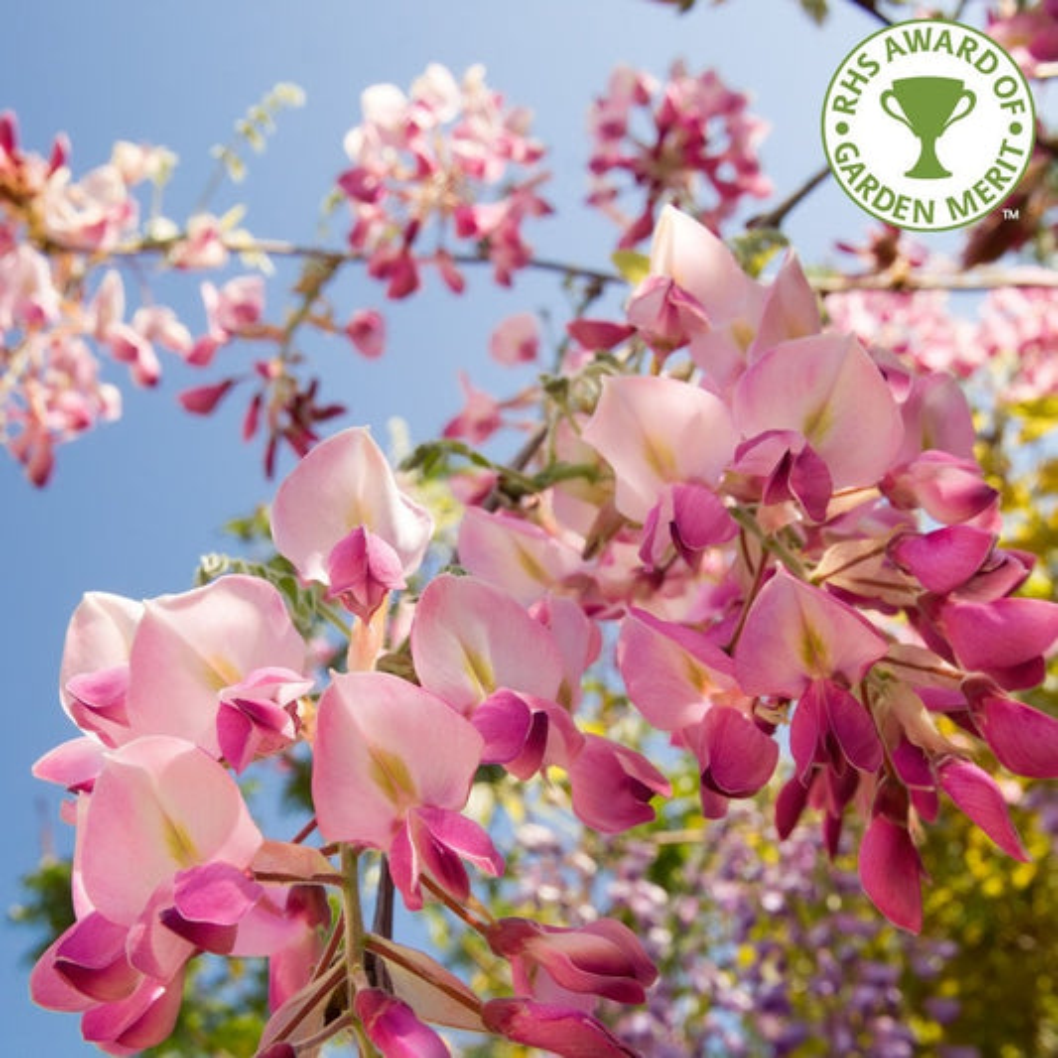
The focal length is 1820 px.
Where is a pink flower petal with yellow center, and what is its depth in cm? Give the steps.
Pixel: (157, 824)
Edge pixels: (84, 888), (223, 769)
Size in pixels = sqrt((223 - 84)**2 + (888 - 769)**2) = 183 px
Physical size ~ 2.0 cm
Distance = focal length * physical size / size in pixels = 1820 * 2.0 / 183 = 19.9 cm
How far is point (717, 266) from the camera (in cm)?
27.4
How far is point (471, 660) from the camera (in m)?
0.215
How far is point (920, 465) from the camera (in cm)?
24.9
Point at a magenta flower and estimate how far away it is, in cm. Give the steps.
Pixel: (399, 781)
Edge pixels: (338, 673), (461, 898)
Size in pixels = sqrt((461 - 338)**2 + (898 - 673)**2) = 256 px
Physical size ~ 2.8 cm
Distance = focal length * physical size / size in pixels = 1820 * 2.8 / 256 = 19.9 cm
